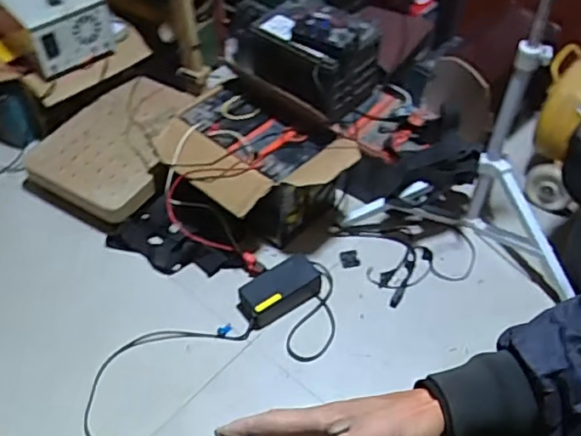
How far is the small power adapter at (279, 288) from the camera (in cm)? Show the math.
Endpoints: (241, 313), (316, 267)
Real size: about 18.1 cm
Size in pixels = sqrt((316 - 241)^2 + (313 - 267)^2) = 88 px
Focal length: about 590 px
Distance = focal length * real size / size in pixels = 590 * 18.1 / 88 = 121.4 cm
